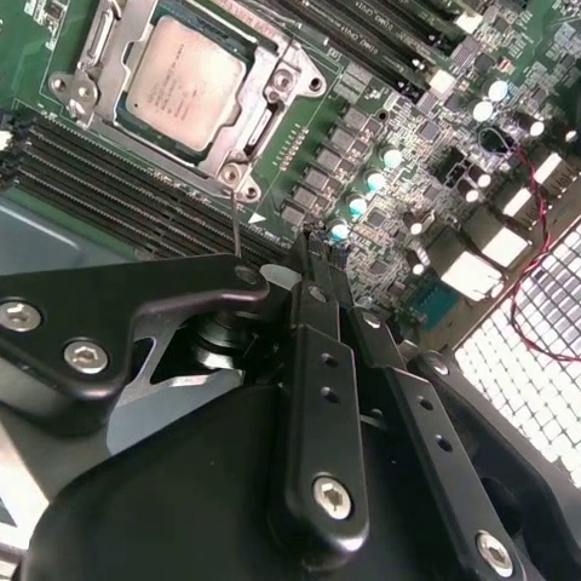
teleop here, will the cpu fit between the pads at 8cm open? yes
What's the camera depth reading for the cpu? 19.6cm
